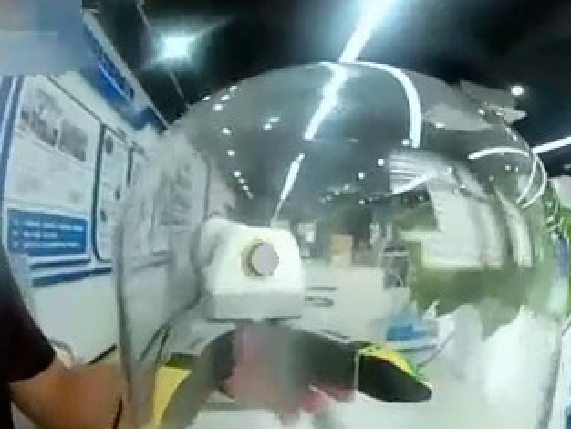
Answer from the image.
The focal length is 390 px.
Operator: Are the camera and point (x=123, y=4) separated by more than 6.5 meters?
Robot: no
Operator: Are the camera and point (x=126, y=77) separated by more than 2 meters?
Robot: yes
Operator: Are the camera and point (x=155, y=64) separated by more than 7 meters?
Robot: no
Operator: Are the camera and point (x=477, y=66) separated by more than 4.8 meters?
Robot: no
